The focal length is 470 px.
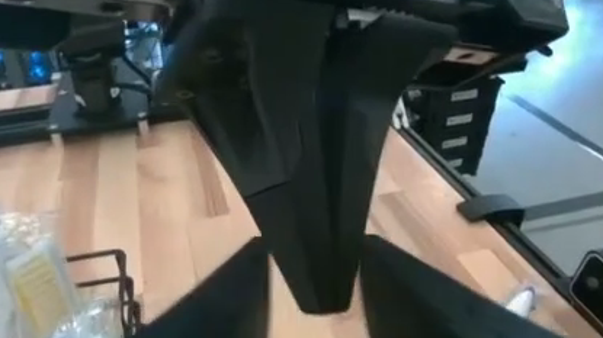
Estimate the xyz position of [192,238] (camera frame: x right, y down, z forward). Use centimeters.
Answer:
(-10.2, 6.5, 43.4)

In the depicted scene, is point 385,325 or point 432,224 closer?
point 385,325

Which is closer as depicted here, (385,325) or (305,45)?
(385,325)

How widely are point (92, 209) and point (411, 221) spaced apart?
12.56 inches

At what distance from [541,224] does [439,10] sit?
176.9cm

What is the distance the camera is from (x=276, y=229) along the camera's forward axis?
124 millimetres

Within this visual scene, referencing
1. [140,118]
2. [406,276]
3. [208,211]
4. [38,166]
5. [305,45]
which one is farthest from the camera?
[140,118]

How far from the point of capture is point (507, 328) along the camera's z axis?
6.5cm

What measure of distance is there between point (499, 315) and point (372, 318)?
31 millimetres

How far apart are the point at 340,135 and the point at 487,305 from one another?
6.1 cm

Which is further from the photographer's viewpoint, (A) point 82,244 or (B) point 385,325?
(A) point 82,244

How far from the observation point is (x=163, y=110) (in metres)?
0.614

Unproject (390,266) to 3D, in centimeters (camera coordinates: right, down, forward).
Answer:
(1.6, 1.8, 8.8)

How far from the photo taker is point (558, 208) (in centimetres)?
177.3

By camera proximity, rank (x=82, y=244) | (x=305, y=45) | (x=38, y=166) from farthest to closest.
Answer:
1. (x=38, y=166)
2. (x=82, y=244)
3. (x=305, y=45)

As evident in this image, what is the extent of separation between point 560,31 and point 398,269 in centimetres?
11.7

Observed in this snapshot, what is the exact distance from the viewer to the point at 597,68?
2852mm

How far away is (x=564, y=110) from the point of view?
242.3cm

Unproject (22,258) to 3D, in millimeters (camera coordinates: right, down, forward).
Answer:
(-89, 29, 144)

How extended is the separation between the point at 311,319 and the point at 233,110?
0.849ft

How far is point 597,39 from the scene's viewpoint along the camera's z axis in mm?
3249

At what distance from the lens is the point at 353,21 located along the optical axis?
0.128 metres

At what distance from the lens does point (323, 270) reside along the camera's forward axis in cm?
11.8
